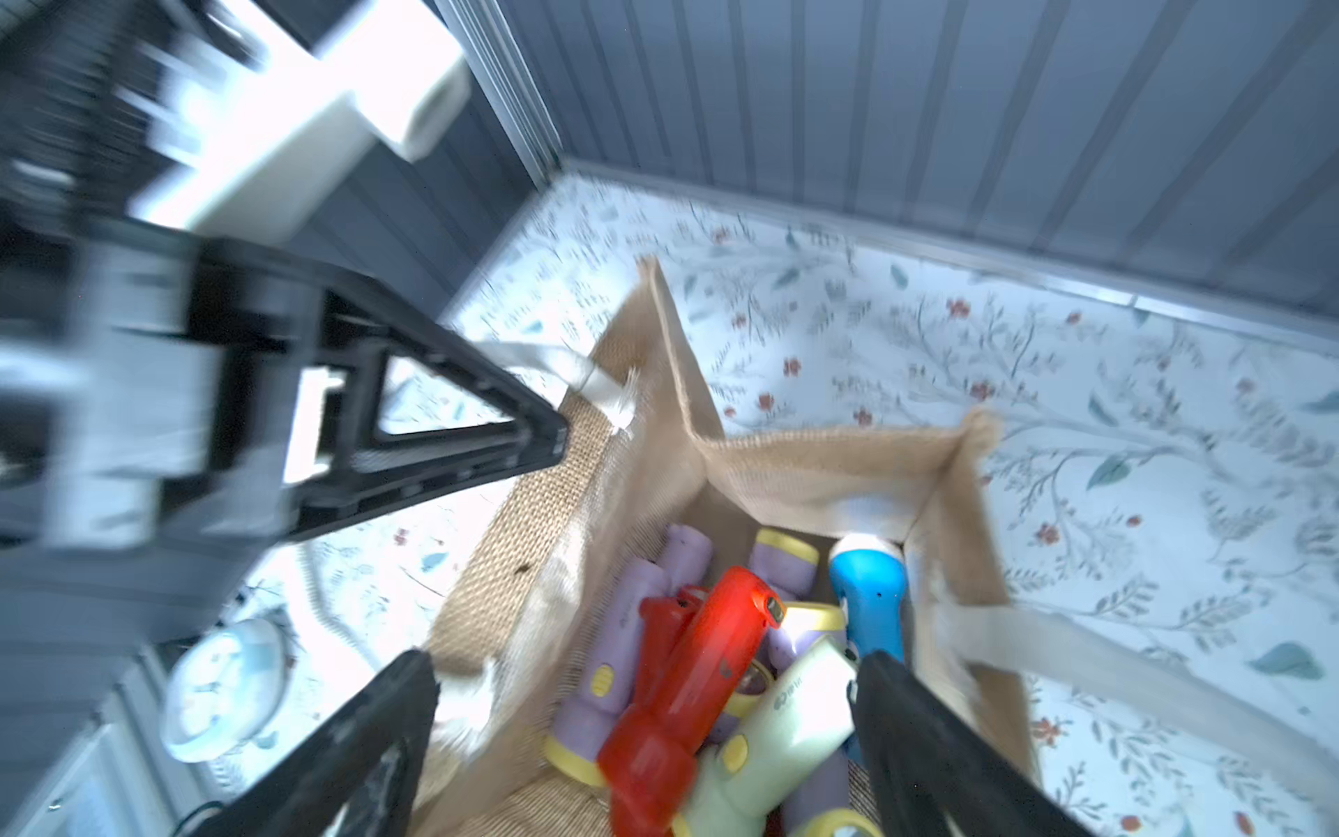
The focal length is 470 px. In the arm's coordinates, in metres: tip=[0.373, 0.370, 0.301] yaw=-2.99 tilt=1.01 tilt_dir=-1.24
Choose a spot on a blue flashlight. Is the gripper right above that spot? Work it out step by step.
Blue flashlight: pixel (870, 595)
Spot straight below the gripper: (746, 693)
Gap right in the image: about 0.074 m
Gap up in the image: about 0.047 m
Image right, in the arm's axes = (cos(yaw), sin(yaw)) = (cos(-2.99), sin(-2.99)) = (-0.989, -0.151)
Image up, in the arm's axes = (-sin(yaw), cos(yaw)) = (0.151, -0.989)
Move = gap right * image right + gap up * image up = 0.074 * (-0.989, -0.151) + 0.047 * (0.151, -0.989) = (-0.066, -0.058) m
Target = tip + move = (0.373, 0.370) + (-0.066, -0.058) = (0.307, 0.312) m
Distance to move = sqrt((-0.066)^2 + (-0.058)^2) = 0.088 m
Lined up (within 0.02 m)? 0.088 >= 0.02, so no
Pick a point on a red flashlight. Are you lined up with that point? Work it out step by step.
Red flashlight: pixel (695, 673)
Spot straight below the gripper: (746, 693)
Gap right in the image: about -0.020 m
Gap up in the image: about 0.007 m
Image right, in the arm's axes = (cos(yaw), sin(yaw)) = (cos(-2.99), sin(-2.99)) = (-0.989, -0.151)
Image up, in the arm's axes = (-sin(yaw), cos(yaw)) = (0.151, -0.989)
Move = gap right * image right + gap up * image up = -0.020 * (-0.989, -0.151) + 0.007 * (0.151, -0.989) = (0.021, -0.004) m
Target = tip + move = (0.373, 0.370) + (0.021, -0.004) = (0.394, 0.366) m
Distance to move = sqrt(0.021^2 + (-0.004)^2) = 0.021 m
Lined up (within 0.02 m)? 0.021 >= 0.02, so no
